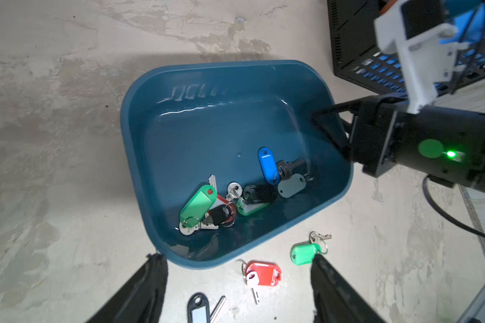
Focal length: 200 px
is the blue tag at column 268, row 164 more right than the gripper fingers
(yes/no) yes
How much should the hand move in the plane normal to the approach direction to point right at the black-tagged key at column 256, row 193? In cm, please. right: 2 cm, then down: 6 cm
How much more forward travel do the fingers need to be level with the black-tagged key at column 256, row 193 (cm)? 13 cm
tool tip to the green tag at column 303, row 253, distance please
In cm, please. 20 cm
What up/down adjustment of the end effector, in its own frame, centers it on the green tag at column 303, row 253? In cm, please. down: 14 cm
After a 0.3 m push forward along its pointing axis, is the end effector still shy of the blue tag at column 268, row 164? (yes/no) no
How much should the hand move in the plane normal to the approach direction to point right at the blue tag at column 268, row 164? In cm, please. right: 4 cm, then down: 4 cm
